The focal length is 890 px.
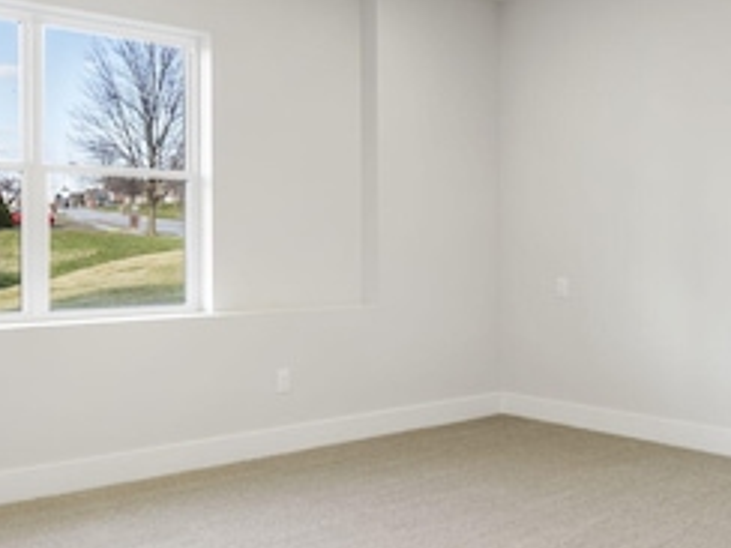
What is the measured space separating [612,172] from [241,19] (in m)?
2.44

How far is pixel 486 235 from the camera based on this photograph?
617cm

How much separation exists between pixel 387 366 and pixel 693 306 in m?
1.81

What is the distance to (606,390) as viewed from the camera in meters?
5.65

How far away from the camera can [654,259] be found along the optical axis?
5.39 metres

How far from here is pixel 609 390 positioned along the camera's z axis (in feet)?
18.5

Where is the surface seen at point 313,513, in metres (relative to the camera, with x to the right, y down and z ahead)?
(-0.24, 1.04, 3.91)

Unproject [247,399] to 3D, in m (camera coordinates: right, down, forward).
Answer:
(-0.66, 0.69, 4.88)

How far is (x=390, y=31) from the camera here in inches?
218

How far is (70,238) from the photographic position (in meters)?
4.47

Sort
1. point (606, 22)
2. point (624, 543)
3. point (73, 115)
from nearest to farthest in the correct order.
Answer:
1. point (624, 543)
2. point (73, 115)
3. point (606, 22)

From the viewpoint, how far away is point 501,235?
20.4 ft

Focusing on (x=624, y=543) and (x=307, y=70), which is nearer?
(x=624, y=543)

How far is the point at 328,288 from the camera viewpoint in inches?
212

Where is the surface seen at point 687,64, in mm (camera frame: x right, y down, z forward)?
(1840, -1210, 5197)

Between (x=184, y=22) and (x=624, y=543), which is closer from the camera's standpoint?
(x=624, y=543)

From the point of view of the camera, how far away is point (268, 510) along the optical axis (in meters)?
3.94

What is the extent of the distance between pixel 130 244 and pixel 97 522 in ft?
5.09

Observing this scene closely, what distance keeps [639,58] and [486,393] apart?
7.82ft

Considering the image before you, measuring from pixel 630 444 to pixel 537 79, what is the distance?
7.94 ft

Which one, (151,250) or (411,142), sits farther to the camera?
(411,142)

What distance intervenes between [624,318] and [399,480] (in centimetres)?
192

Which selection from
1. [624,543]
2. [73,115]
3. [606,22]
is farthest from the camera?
[606,22]
